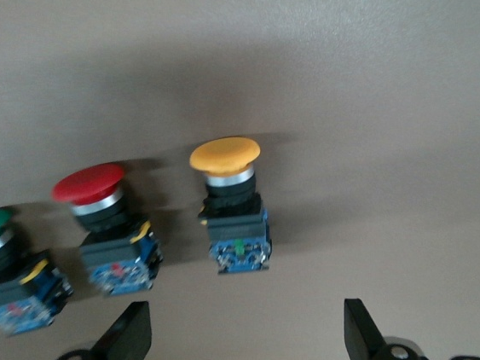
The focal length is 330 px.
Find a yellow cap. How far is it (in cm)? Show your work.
Location: (228, 156)
Edges: (190, 162), (259, 151)
Size in pixels = √((259 - 190)² + (162 - 151)²) = 70 px
True size ≈ 3.9 cm
Depth = focal length × true size / size in pixels = 330 × 3.9 / 70 = 18.4 cm
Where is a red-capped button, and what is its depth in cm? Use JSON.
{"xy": [91, 184], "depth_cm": 18.6}
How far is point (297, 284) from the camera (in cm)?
24.6
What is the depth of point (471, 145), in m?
0.207
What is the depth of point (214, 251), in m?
0.201
